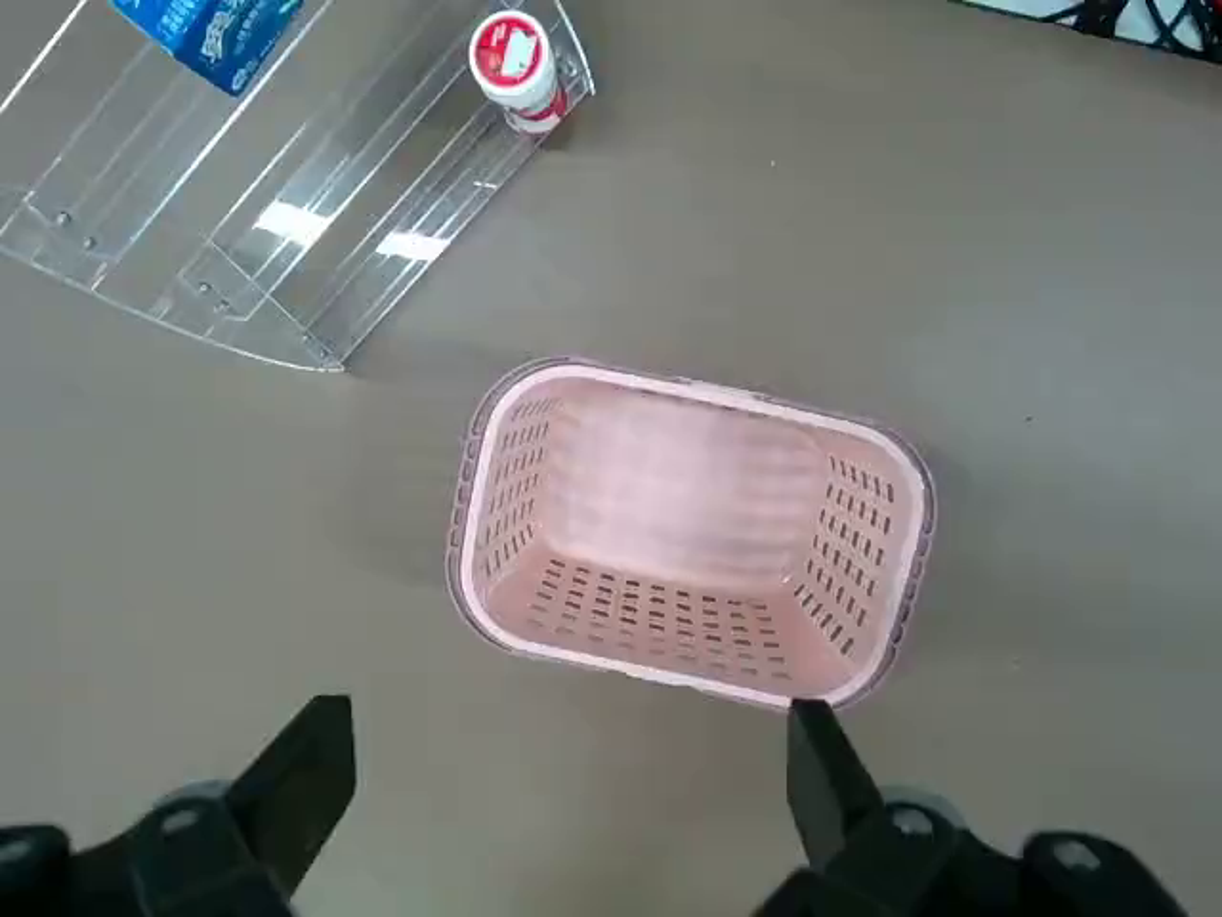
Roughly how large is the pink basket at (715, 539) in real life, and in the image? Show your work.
Actual size ≈ 29.9 cm
Edge pixels: (458, 486), (918, 583)
Size in pixels = √((918 − 458)² + (583 − 486)²) = 470 px
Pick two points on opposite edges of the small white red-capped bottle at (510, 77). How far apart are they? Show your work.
Actual size ≈ 5.1 cm
Edge pixels: (484, 91), (554, 56)
Size in pixels = √((554 − 484)² + (91 − 56)²) = 78 px
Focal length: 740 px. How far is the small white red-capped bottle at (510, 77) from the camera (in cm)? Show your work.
Distance = focal length × actual size ÷ size in pixels = 740 × 5.1 ÷ 78 = 48.4 cm
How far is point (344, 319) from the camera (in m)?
0.63
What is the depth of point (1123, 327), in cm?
60.9
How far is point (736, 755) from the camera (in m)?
0.68
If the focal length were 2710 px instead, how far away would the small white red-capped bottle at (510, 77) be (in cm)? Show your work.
Distance = focal length × actual size ÷ size in pixels = 2710 × 5.1 ÷ 78 = 177.2 cm
